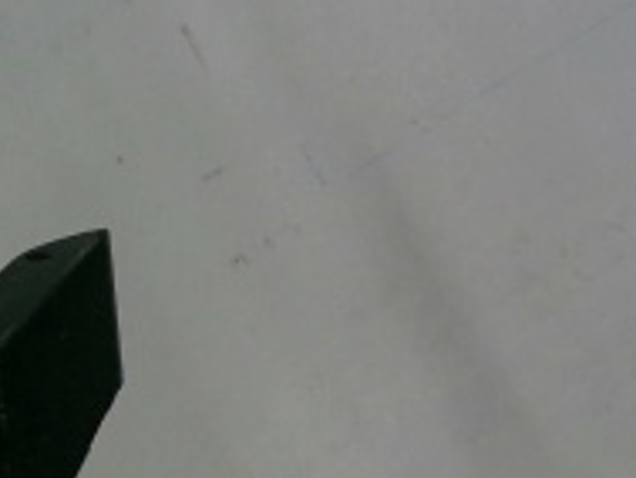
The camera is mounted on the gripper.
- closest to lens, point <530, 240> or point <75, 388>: point <75, 388>
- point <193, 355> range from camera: 0.223 m
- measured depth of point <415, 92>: 0.217 m
